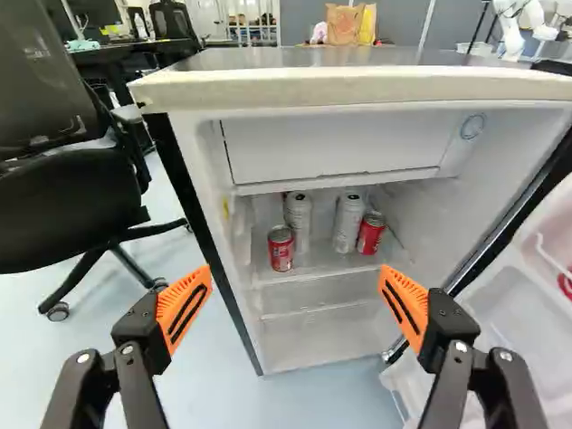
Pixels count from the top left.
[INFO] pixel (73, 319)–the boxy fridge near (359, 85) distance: 120 centimeters
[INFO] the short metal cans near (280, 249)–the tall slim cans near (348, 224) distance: 17 centimeters
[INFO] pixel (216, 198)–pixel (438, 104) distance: 25 centimeters
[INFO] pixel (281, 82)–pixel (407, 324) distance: 19 centimeters
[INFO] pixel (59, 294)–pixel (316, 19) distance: 300 centimeters
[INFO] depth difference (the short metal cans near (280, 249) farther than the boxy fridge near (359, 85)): 28 centimeters
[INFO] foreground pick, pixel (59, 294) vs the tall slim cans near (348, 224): the tall slim cans near (348, 224)
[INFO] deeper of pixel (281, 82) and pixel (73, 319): pixel (73, 319)
